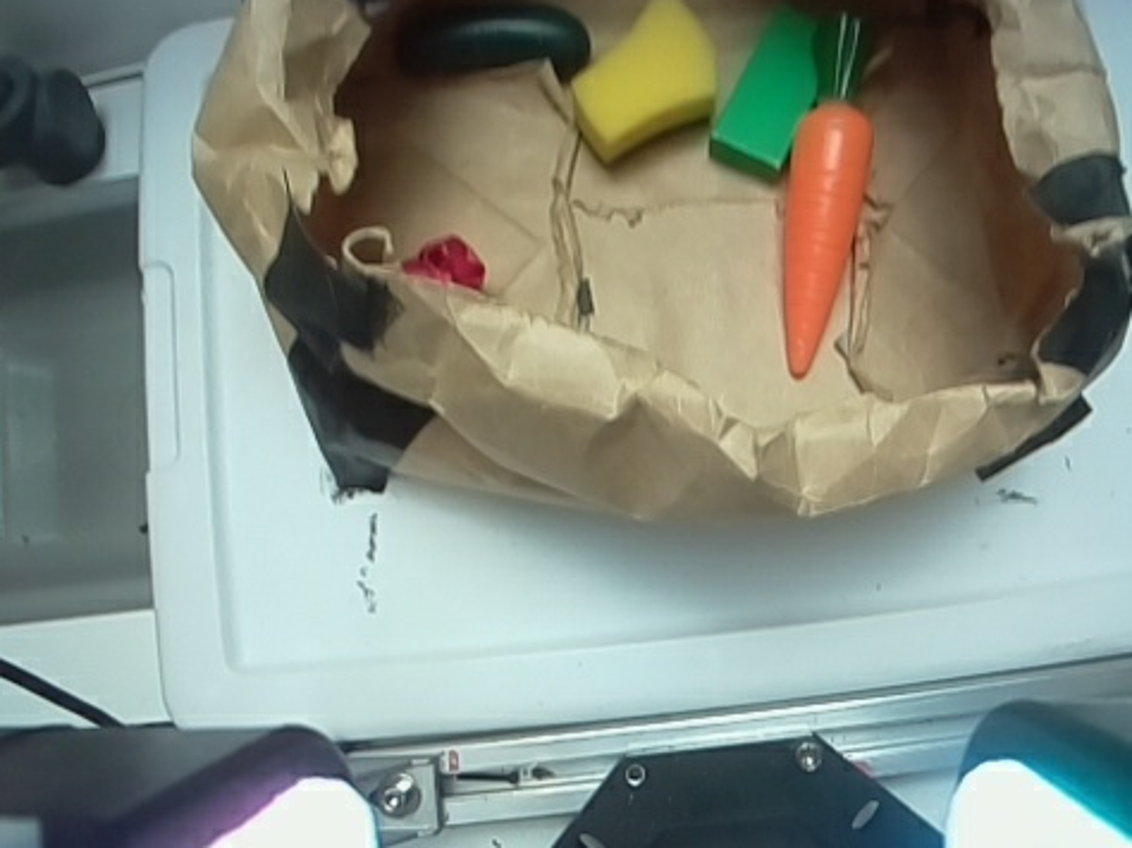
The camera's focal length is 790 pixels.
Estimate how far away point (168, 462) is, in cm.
28.0
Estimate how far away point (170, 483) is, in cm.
28.0
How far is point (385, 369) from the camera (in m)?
0.181
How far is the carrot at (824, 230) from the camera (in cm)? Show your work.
Actual size ~ 12.2 cm
Opposite edges: (811, 365), (845, 16)
Size in pixels = sqrt((845 - 811)**2 + (365 - 16)**2) = 351 px
Depth = focal length * actual size / size in pixels = 790 * 12.2 / 351 = 27.5 cm
